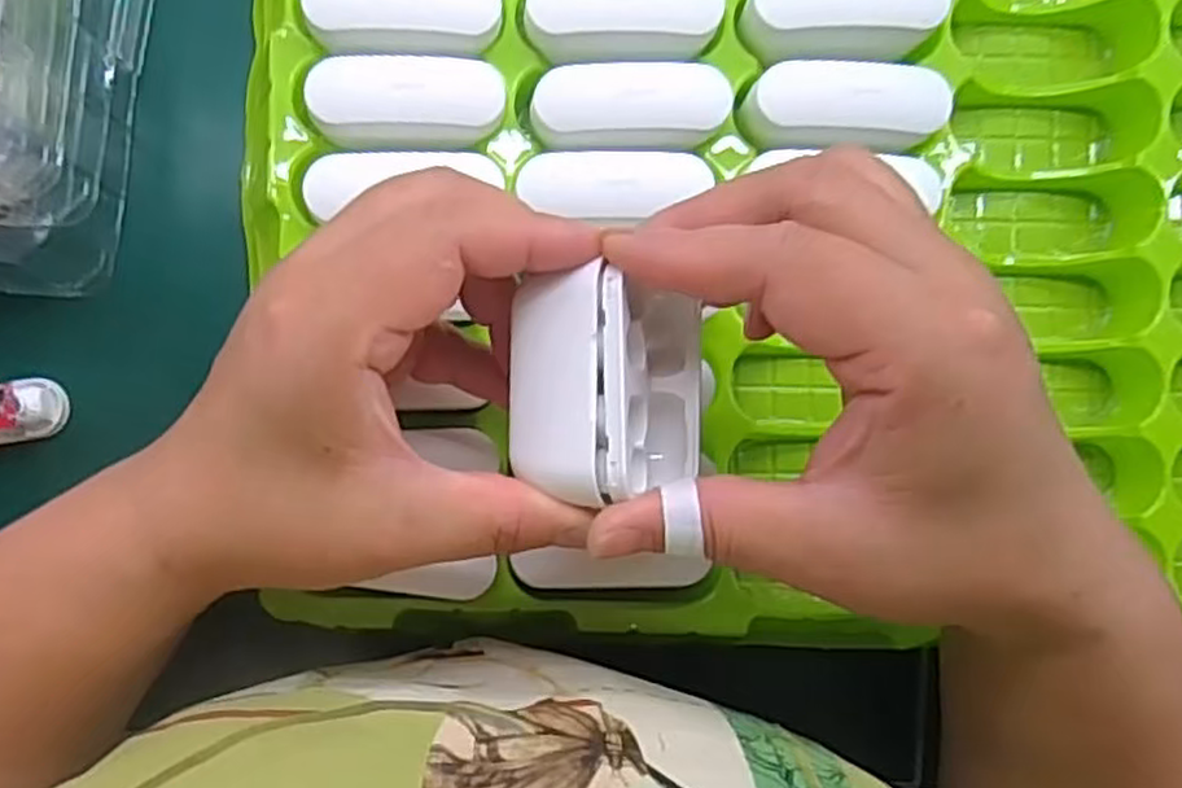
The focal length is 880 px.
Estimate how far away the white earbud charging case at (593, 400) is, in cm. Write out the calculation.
Edge pixels: (598, 260), (598, 510)
Real size ≈ 6.8 cm
Apparent size = 510 − 260 = 250 px
Depth = focal length × real size ÷ apparent size = 880 × 6.8 ÷ 250 = 23.9 cm
